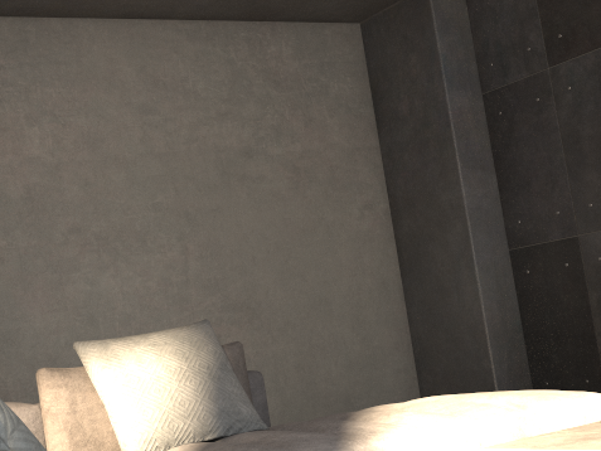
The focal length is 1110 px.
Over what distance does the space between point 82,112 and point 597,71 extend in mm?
2993

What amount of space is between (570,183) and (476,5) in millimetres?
1362

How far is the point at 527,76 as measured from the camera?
6.97m

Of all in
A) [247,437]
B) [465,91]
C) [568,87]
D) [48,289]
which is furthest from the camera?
[465,91]

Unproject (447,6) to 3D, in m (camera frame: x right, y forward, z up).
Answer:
(0.94, 7.26, 1.40)

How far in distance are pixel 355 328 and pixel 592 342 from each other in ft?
4.96

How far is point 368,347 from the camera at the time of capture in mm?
7400

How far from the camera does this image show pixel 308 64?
7517 mm

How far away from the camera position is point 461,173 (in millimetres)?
7094

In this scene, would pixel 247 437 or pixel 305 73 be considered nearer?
pixel 247 437

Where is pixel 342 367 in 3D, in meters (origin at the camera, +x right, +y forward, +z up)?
(0.27, 7.26, -0.92)

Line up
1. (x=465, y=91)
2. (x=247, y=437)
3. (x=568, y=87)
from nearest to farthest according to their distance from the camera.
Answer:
(x=247, y=437) → (x=568, y=87) → (x=465, y=91)

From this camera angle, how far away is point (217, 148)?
702 cm

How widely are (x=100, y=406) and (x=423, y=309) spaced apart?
4083 millimetres

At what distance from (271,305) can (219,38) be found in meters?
1.75

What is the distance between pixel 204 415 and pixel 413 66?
4.24m

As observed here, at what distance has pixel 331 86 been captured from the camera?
7595 millimetres

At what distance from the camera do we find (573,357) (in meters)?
6.81

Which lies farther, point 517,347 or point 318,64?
point 318,64

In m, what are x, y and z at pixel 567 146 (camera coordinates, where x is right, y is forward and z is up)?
(1.57, 6.74, 0.46)

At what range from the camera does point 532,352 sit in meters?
7.09

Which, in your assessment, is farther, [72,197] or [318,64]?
[318,64]

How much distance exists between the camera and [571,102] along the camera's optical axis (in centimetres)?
669
